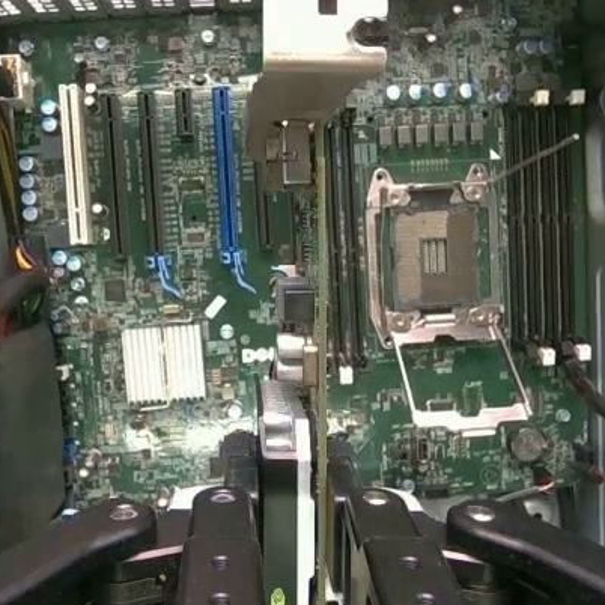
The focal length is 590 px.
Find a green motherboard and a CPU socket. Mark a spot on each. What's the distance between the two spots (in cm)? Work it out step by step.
Green motherboard: pixel (453, 107), depth ≈ 33.5 cm
CPU socket: pixel (429, 231), depth ≈ 33.7 cm
Offset across the image ≈ 7.1 cm
Depth offset = 33.7 − 33.5 = 0.2 cm
Total distance = √(offset across the image² + depth offset²) = √(7.1² + 0.2²) = 7.1 cm
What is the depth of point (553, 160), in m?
0.338
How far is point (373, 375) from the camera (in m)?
0.343
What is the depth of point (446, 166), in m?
0.337
